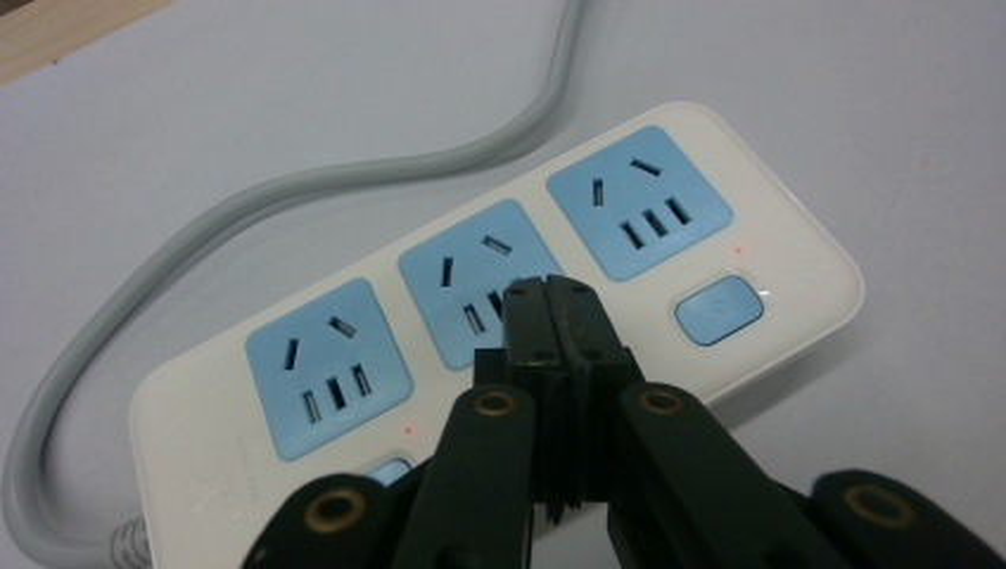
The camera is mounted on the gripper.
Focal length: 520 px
How wide does the hand have to open to take the blue switch @ column 724, row 307?
1.1 cm

Please determine how far apart the blue switch @ column 724, row 307 and the power strip @ column 312, row 397 are.
A: 4.8 cm B: 9.5 cm C: 18.9 cm
B

How much length does the blue switch @ column 724, row 307 have?
1.8 cm

